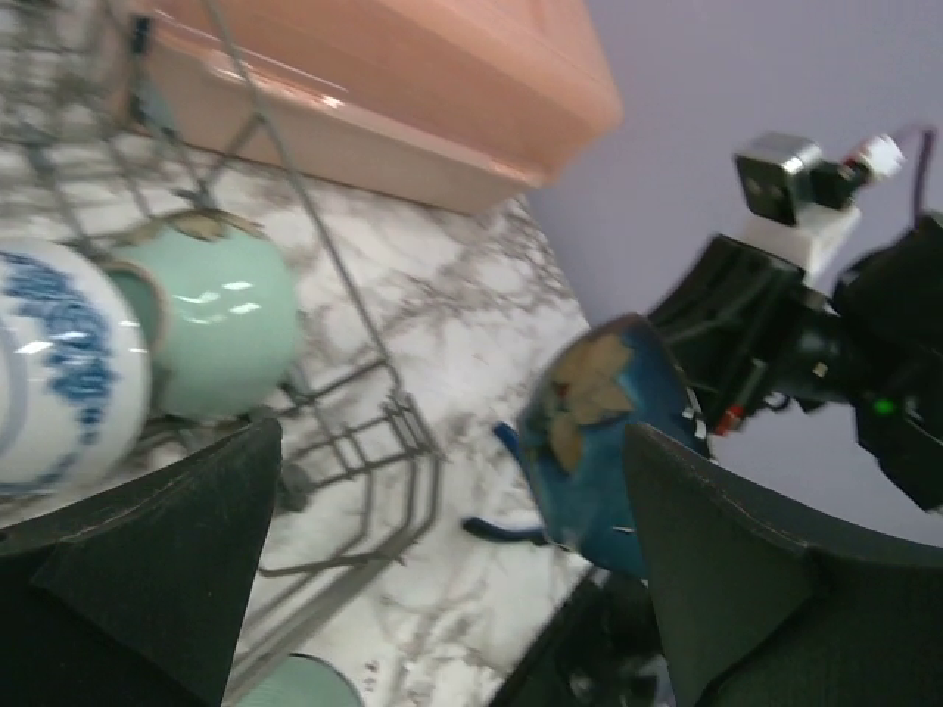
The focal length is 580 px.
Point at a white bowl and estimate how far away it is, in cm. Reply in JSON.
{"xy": [74, 352], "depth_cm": 22.9}
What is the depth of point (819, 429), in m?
0.714
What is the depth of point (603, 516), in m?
0.235
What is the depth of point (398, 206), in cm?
60.9
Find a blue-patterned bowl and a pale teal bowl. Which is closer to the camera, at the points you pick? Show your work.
Blue-patterned bowl: at (616, 379), depth: about 23.1 cm
Pale teal bowl: at (208, 286), depth: about 28.0 cm
Depths: 23.1 < 28.0
Answer: blue-patterned bowl
